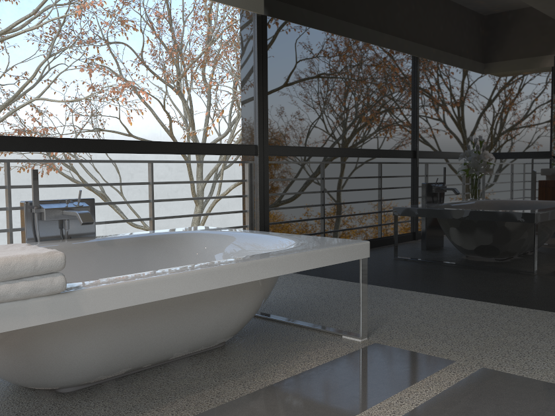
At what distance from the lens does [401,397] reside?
2220mm

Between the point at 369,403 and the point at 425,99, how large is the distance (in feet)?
8.00

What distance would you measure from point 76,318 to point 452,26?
301 cm

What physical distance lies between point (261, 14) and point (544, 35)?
2.37 metres

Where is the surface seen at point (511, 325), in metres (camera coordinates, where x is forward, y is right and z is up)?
(3.21, 1.29, -0.65)

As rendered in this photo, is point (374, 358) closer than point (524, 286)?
Yes

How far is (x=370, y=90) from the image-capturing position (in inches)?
169

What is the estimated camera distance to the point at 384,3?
164 inches

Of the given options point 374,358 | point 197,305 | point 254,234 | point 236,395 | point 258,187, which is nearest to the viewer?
point 236,395

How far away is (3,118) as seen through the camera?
1521cm

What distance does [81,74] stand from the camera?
215 inches

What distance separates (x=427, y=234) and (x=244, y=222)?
5.33 m

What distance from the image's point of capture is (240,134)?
68.9 ft

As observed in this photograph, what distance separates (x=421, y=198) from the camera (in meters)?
4.05

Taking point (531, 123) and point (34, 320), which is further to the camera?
point (531, 123)

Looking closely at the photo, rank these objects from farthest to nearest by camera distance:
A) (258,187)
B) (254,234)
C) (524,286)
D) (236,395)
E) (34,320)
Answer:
1. (258,187)
2. (524,286)
3. (254,234)
4. (236,395)
5. (34,320)

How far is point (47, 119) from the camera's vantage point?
520 centimetres

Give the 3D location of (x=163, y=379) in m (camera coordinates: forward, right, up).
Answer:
(2.45, -0.47, -0.71)

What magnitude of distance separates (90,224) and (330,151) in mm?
2119

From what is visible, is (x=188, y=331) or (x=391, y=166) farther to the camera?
(x=391, y=166)

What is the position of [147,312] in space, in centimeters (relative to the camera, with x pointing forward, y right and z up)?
(227, -50, -40)

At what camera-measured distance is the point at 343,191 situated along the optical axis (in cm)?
450

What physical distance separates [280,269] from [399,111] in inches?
82.2
